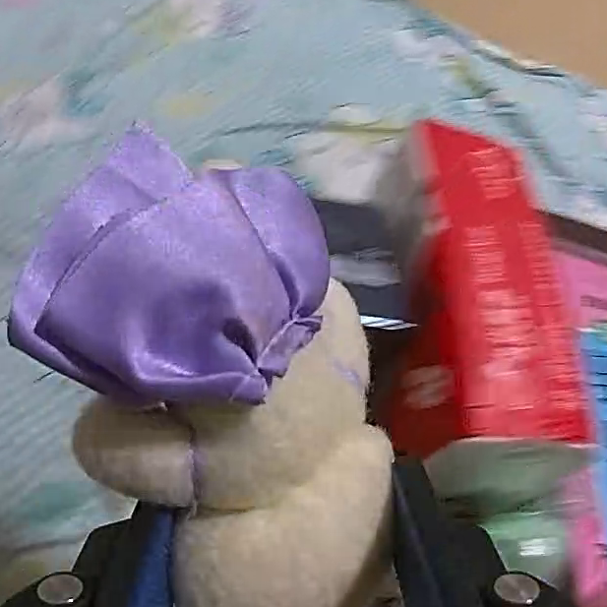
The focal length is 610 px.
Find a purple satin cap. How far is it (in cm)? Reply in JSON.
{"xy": [168, 285], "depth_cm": 8.6}
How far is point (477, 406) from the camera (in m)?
0.209
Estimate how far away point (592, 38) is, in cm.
67.6
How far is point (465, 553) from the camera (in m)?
0.087
